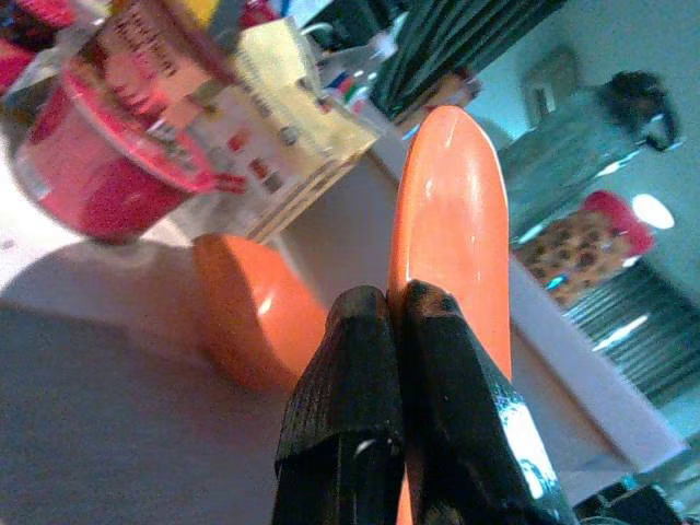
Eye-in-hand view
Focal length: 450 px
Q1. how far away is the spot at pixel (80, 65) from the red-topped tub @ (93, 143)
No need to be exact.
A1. About 74 millimetres

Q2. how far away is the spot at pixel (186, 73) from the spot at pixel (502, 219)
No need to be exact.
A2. About 247 millimetres

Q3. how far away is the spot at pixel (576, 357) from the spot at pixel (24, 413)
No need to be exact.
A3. About 369 millimetres

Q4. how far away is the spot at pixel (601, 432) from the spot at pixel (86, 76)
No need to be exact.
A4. About 477 millimetres

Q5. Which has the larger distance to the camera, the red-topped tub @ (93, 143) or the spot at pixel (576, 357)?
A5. The spot at pixel (576, 357)

